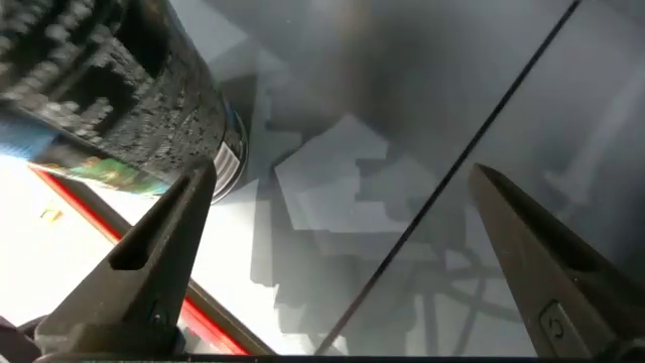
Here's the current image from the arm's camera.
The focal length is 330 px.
- From this vantage point, how far off is the red strip at (212,325)? Tell me briefly.
- 174mm from the camera.
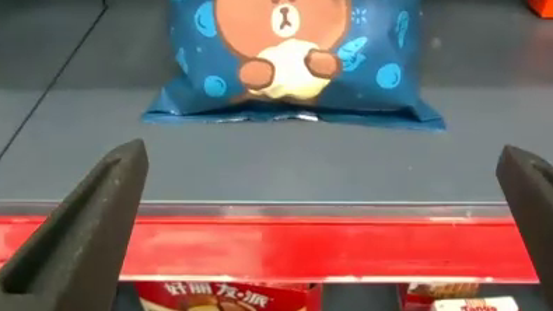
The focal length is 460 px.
- From this vantage point, how far off is the bear-print bag at (293,17)? Tell me briefly.
- 284mm from the camera.
